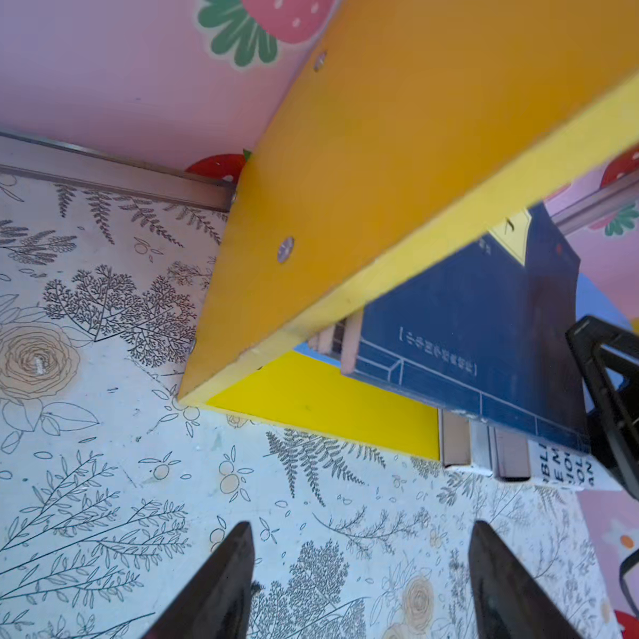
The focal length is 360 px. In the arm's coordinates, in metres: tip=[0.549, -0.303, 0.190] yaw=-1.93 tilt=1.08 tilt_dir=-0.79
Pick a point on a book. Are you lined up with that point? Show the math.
Book: pixel (459, 340)
Going straight down, the gripper lands at: (181, 535)
Error right in the picture ~ 0.052 m
Error up in the picture ~ 0.070 m
Picture right, in the arm's axes = (cos(yaw), sin(yaw)) = (cos(-1.93), sin(-1.93)) = (-0.352, -0.936)
Picture up, in the arm's axes = (-sin(yaw), cos(yaw)) = (0.936, -0.352)
Move = error right * picture right + error up * picture up = 0.052 * (-0.352, -0.936) + 0.070 * (0.936, -0.352) = (0.047, -0.073) m
Goal = tip + move = (0.549, -0.303) + (0.047, -0.073) = (0.596, -0.376) m
Distance to move = sqrt(0.047**2 + (-0.073)**2) = 0.087 m
Lined up (within 0.02 m)? 0.087 >= 0.02, so no
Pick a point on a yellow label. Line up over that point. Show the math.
Yellow label: pixel (515, 243)
Going straight down, the gripper lands at: (181, 535)
Error right in the picture ~ 0.100 m
Error up in the picture ~ 0.136 m
Picture right, in the arm's axes = (cos(yaw), sin(yaw)) = (cos(-1.93), sin(-1.93)) = (-0.352, -0.936)
Picture up, in the arm's axes = (-sin(yaw), cos(yaw)) = (0.936, -0.352)
Move = error right * picture right + error up * picture up = 0.100 * (-0.352, -0.936) + 0.136 * (0.936, -0.352) = (0.092, -0.141) m
Goal = tip + move = (0.549, -0.303) + (0.092, -0.141) = (0.641, -0.444) m
Distance to move = sqrt(0.092**2 + (-0.141)**2) = 0.168 m
Lined up before the move (within 0.02 m)? 0.168 >= 0.02, so no
